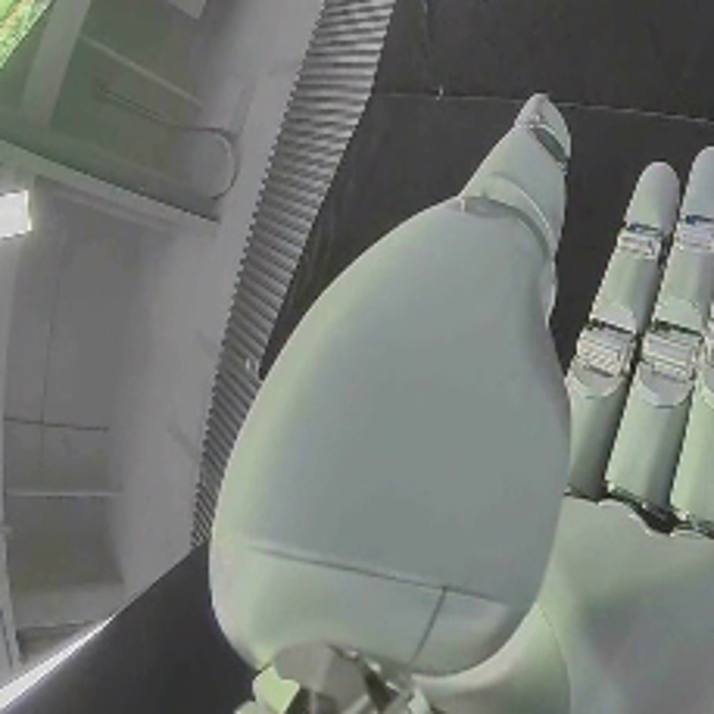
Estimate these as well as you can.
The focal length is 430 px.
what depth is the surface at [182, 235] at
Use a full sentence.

The surface at [182, 235] lies at roughly 1913 mm from the camera.

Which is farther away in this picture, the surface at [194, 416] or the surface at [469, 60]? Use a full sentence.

Checking the surface at [194, 416] against the surface at [469, 60], the farther from the camera turns out to be the surface at [194, 416].

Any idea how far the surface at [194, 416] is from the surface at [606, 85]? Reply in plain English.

Straight-line distance, the surface at [194, 416] to the surface at [606, 85]: 1725 mm.

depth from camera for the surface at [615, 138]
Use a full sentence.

The image puts the surface at [615, 138] at a depth of 617 mm.

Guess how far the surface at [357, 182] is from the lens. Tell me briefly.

The surface at [357, 182] is at a depth of 1136 mm.

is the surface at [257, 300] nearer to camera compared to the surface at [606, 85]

no

